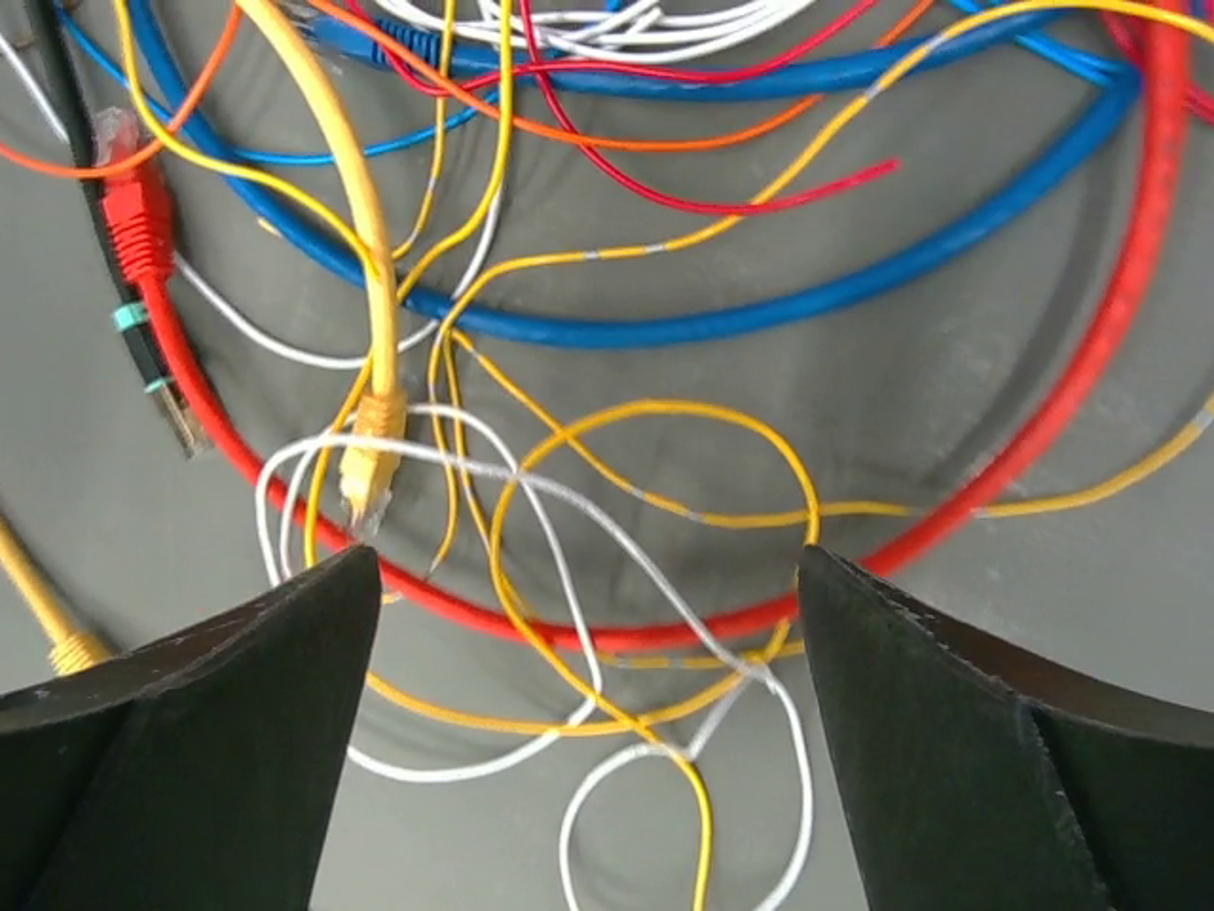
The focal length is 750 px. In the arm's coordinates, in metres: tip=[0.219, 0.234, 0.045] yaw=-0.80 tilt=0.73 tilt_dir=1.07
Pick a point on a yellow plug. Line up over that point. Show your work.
Yellow plug: at (368, 469)
Where the gripper would land: (624, 520)
Error right in the picture ≈ -0.062 m
Error up in the picture ≈ 0.013 m
Picture right, in the arm's axes = (cos(yaw), sin(yaw)) = (cos(-0.80), sin(-0.80)) = (0.697, -0.717)
Picture up, in the arm's axes = (-sin(yaw), cos(yaw)) = (0.717, 0.697)
Move = error right × picture right + error up × picture up = -0.062 × (0.697, -0.717) + 0.013 × (0.717, 0.697) = (-0.034, 0.054) m
New position = tip + move = (0.219, 0.234) + (-0.034, 0.054) = (0.185, 0.288) m
Distance to move = √((-0.034)² + 0.054²) = 0.064 m
Lined up before moving (within 0.02 m)? 0.064 ≥ 0.02, so no
